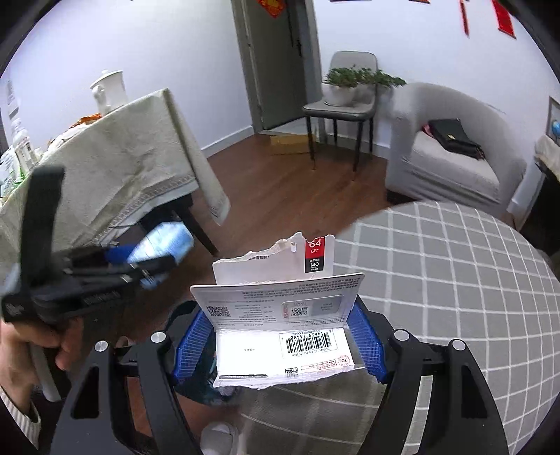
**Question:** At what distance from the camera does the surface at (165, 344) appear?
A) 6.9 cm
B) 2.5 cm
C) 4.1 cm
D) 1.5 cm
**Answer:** A) 6.9 cm

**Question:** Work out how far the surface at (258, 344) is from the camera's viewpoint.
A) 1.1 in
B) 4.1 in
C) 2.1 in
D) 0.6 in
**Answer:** B) 4.1 in

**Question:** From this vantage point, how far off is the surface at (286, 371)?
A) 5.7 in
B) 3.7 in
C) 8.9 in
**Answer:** B) 3.7 in

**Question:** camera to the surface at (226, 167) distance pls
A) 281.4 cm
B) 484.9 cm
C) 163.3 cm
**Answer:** C) 163.3 cm

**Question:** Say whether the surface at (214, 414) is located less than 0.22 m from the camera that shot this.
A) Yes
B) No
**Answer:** B) No

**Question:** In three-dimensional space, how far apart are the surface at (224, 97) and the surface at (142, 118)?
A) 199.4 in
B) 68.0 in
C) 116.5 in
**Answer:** B) 68.0 in

